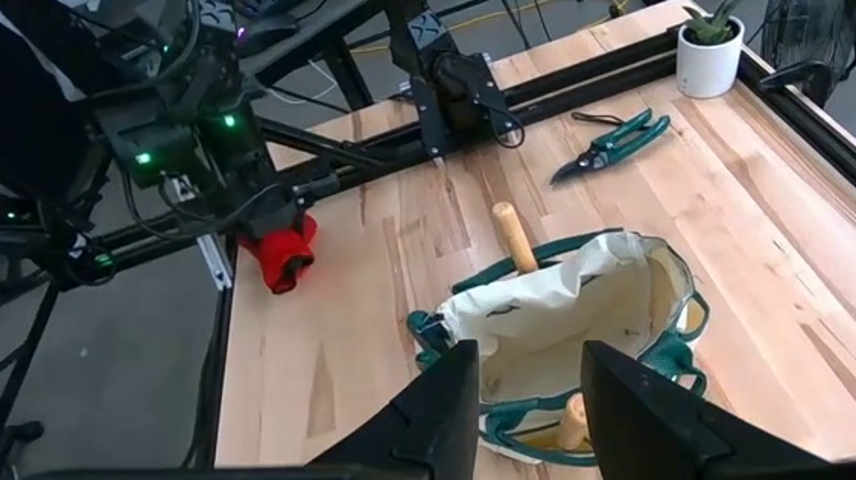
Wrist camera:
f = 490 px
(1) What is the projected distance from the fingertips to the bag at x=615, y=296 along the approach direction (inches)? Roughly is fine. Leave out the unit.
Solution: 11
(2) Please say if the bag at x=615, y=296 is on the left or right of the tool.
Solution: right
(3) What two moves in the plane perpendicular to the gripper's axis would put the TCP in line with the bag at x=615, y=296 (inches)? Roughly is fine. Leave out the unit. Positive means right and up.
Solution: 3, -4
